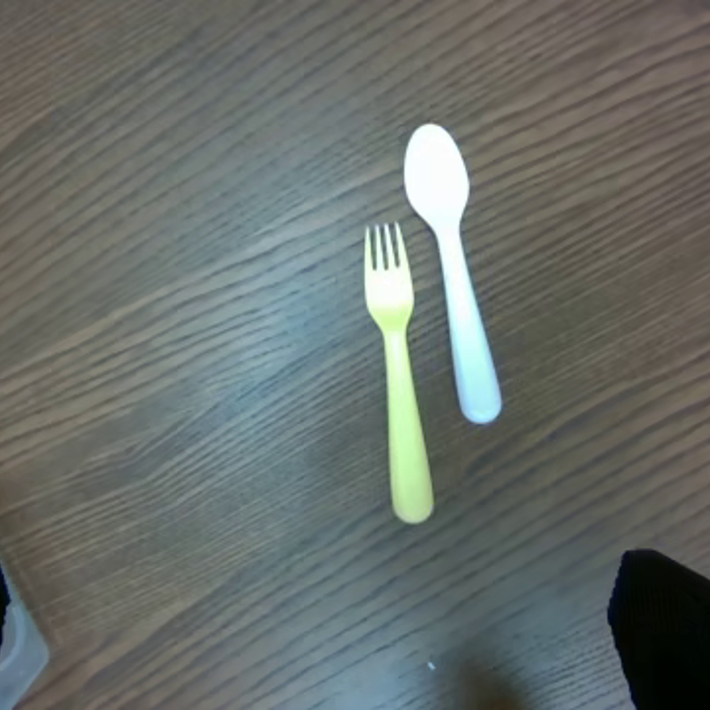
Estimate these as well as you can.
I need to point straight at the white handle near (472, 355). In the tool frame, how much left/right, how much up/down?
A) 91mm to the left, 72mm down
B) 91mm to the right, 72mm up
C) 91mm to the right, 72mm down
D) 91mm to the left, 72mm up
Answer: C)
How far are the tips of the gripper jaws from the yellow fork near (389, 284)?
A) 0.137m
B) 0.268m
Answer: B)
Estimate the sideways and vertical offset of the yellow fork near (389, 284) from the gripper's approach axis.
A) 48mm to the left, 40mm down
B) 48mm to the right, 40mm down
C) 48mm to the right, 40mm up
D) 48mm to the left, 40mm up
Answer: B)
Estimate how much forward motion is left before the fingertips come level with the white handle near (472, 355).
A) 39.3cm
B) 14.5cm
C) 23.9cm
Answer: C)
